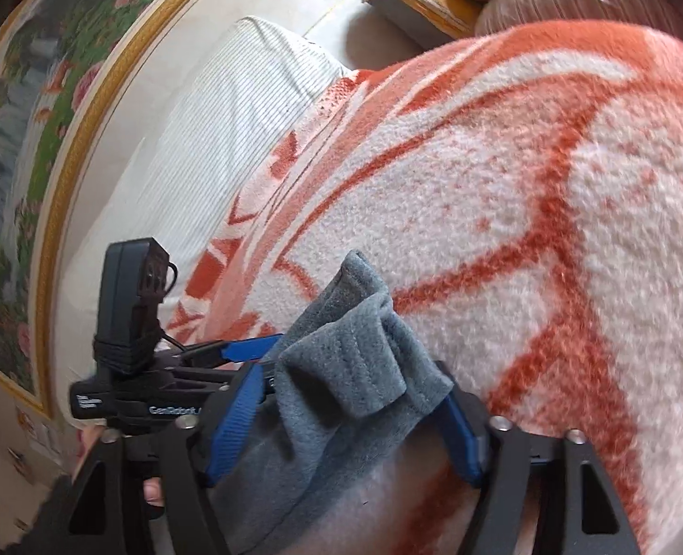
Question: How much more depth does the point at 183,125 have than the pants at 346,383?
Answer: Depth difference is 457 mm.

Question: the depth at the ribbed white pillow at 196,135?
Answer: About 577 mm.

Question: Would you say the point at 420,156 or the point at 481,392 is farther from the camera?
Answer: The point at 420,156 is the farther one.

